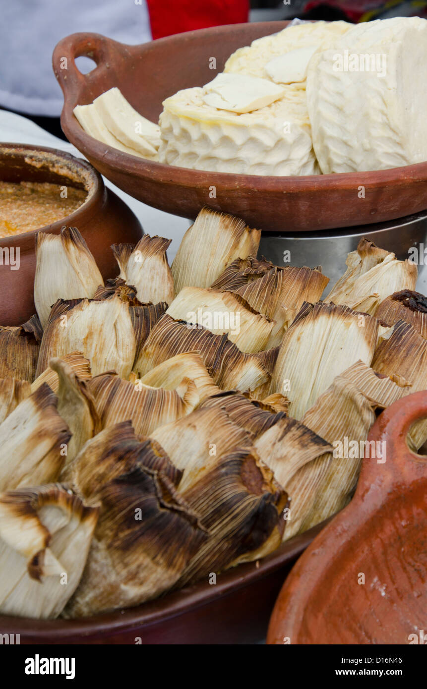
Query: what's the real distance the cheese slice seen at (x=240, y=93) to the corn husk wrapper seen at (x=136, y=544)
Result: approx. 0.511 m
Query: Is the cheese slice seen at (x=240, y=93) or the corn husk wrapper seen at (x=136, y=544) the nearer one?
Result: the corn husk wrapper
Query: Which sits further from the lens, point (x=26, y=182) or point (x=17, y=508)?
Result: point (x=26, y=182)
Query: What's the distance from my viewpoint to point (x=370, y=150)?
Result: approx. 0.896 m
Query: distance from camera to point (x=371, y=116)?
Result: approx. 0.884 m
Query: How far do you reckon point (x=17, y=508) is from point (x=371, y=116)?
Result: approx. 0.506 m
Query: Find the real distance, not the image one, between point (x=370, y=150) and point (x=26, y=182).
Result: approx. 0.364 m
